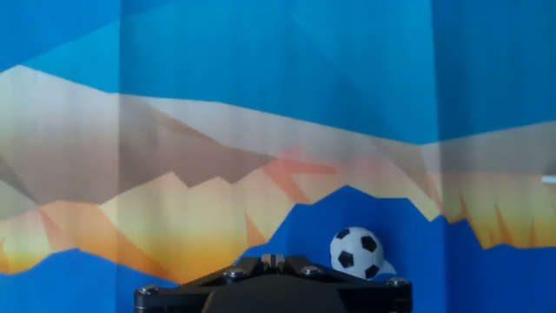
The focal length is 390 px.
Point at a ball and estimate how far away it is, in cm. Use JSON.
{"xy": [356, 252], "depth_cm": 24.7}
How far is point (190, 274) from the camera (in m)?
0.281
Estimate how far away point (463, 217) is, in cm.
27.7
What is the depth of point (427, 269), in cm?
27.5
